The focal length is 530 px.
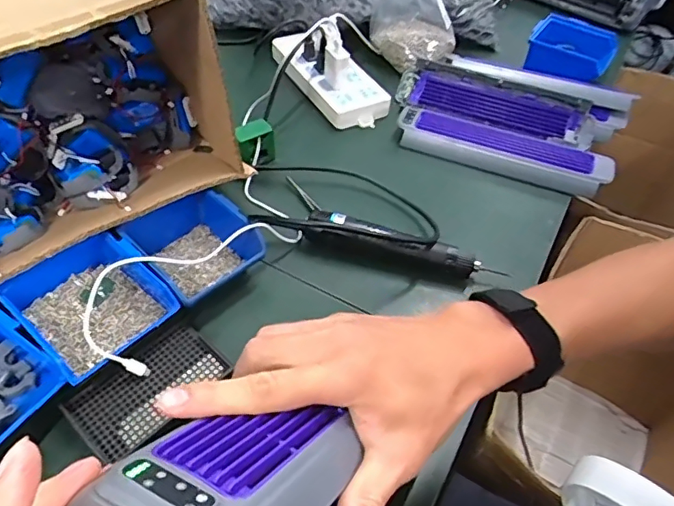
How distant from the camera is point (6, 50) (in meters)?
0.409

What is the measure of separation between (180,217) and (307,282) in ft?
0.555

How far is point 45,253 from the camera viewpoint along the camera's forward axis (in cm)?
50.5

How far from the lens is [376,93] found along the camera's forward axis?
808mm

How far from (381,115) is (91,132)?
417 mm

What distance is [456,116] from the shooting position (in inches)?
31.96

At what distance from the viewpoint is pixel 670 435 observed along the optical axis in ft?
4.320

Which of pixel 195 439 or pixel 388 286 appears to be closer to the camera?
pixel 195 439

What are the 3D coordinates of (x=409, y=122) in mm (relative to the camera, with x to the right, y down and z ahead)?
(108, -193, 781)

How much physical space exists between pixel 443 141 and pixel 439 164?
0.036 m

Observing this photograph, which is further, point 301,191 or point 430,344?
point 301,191

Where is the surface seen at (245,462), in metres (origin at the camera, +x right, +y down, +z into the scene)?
(-0.040, 0.093, 0.233)

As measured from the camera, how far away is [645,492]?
551 millimetres

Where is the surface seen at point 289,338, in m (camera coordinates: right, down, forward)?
(-0.027, 0.049, 0.302)

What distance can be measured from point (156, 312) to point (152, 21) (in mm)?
354

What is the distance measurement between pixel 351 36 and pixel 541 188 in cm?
41.2

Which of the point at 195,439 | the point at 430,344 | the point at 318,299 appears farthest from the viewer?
the point at 318,299

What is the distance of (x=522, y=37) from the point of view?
3.287 ft

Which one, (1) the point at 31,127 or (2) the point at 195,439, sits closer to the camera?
(2) the point at 195,439

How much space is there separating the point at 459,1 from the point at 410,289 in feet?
2.011

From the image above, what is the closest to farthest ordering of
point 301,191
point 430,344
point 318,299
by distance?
1. point 430,344
2. point 318,299
3. point 301,191

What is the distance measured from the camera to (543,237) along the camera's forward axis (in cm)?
68.8

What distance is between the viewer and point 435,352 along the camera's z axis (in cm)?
30.1
